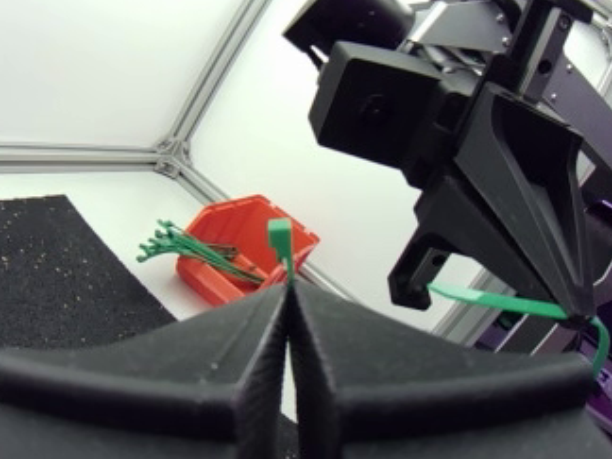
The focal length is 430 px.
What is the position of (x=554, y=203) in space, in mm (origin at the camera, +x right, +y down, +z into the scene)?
(93, -7, 140)

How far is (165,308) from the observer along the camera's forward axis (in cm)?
54.3

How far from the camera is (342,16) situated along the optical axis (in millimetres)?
203

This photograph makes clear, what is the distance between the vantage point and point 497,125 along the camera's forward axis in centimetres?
13.6

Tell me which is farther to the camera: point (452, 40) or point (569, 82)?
point (569, 82)

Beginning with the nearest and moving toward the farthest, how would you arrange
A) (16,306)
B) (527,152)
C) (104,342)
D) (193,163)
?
(527,152), (16,306), (104,342), (193,163)

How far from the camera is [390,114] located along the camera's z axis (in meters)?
0.177

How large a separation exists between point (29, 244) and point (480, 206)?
1.723 ft

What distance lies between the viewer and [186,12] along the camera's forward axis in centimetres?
73.0

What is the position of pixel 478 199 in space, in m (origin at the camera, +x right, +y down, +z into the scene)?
(0.063, -0.010, 0.148)

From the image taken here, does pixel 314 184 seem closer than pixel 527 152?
No

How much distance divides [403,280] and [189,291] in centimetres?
47.4

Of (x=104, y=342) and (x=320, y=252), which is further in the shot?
(x=320, y=252)

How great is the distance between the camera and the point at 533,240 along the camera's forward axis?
0.116 m

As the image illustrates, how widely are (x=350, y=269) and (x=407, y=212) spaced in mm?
163

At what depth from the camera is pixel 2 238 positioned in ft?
1.436

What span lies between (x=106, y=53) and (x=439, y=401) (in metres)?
0.771

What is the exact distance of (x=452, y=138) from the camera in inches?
6.52

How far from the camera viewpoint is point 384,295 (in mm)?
847

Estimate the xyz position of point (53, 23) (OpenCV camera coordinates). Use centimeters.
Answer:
(-38.3, -30.2, 51.1)

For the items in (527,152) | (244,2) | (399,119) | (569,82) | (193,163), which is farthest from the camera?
(193,163)

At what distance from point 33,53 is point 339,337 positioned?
0.675 meters

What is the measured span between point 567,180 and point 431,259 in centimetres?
8.1
